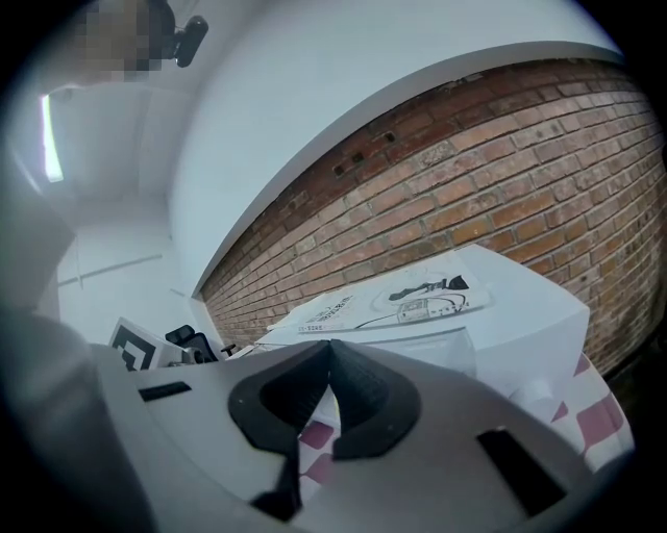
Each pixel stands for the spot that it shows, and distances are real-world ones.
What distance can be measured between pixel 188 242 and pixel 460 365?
1.825m

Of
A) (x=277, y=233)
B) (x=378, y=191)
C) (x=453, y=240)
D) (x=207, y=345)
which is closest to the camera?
(x=453, y=240)

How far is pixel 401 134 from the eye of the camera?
0.369 meters

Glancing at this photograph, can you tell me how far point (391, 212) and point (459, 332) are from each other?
16.17 inches

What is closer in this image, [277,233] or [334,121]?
[334,121]

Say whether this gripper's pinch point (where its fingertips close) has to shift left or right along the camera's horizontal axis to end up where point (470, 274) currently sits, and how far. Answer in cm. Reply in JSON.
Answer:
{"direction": "right", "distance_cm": 15.7}

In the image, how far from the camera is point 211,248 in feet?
2.789

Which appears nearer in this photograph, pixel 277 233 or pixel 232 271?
pixel 277 233

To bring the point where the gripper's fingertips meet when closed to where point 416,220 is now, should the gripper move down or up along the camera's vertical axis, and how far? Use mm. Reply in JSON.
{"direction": "up", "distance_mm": 175}

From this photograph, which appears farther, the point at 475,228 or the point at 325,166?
the point at 325,166

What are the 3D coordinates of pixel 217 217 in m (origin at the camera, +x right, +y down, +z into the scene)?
(-0.632, -0.248, 0.724)

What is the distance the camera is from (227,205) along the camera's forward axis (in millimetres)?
642

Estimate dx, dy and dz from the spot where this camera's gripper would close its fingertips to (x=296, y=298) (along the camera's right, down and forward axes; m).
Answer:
(-0.173, 0.119, 0.629)

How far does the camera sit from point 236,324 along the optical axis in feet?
4.134

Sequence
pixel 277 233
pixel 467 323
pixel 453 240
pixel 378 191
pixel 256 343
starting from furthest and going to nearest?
pixel 277 233, pixel 378 191, pixel 453 240, pixel 256 343, pixel 467 323

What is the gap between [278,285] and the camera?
2.575 ft

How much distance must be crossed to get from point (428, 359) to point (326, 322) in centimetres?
13.3

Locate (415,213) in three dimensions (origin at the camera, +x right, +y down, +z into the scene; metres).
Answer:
(0.233, -0.140, 0.412)

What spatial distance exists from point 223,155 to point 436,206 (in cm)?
93.3

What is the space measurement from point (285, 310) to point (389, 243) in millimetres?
636

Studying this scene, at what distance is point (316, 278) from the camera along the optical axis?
64.5cm

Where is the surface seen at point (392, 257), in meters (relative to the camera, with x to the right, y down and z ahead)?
(0.182, -0.016, 0.474)

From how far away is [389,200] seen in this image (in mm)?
440

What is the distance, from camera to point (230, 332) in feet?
4.674

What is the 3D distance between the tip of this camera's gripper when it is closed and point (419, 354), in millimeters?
93

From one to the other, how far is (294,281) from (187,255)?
4.747 feet

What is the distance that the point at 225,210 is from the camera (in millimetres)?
660
